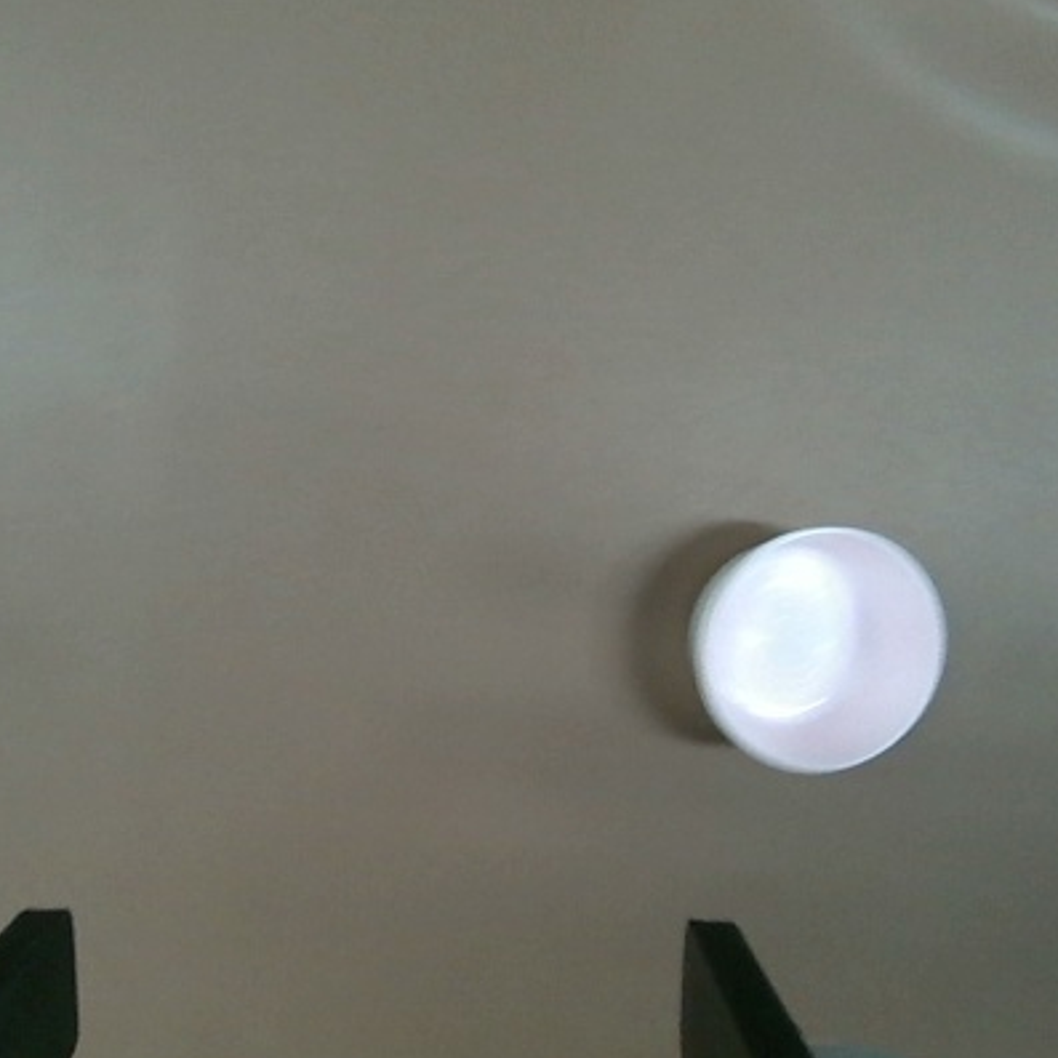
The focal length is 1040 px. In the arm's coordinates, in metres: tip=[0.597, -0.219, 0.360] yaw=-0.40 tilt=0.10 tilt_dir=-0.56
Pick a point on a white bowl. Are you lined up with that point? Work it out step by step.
White bowl: pixel (819, 630)
Where the gripper would land: (353, 638)
Offset right in the image ≈ 0.236 m
Offset up in the image ≈ -0.002 m
Image right, in the arm's axes = (cos(yaw), sin(yaw)) = (cos(-0.40), sin(-0.40)) = (0.921, -0.389)
Image up, in the arm's axes = (-sin(yaw), cos(yaw)) = (0.389, 0.921)
Move = offset right × image right + offset up × image up = 0.236 × (0.921, -0.389) + (-0.002) × (0.389, 0.921) = (0.217, -0.094) m
Goal = tip + move = (0.597, -0.219) + (0.217, -0.094) = (0.814, -0.313) m
Distance to move = √(0.217² + (-0.094)²) = 0.236 m
Lined up (within 0.02 m)? 0.236 ≥ 0.02, so no
